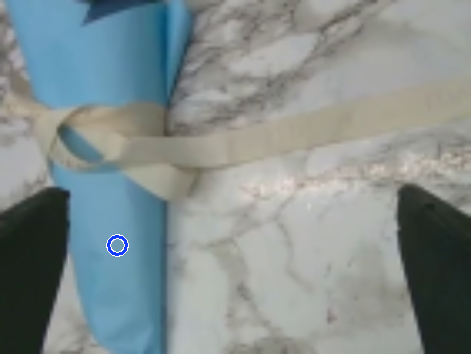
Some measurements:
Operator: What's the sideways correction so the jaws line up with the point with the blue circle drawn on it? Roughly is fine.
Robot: left 95 millimeters
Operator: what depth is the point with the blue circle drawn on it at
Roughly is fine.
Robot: around 430 millimeters
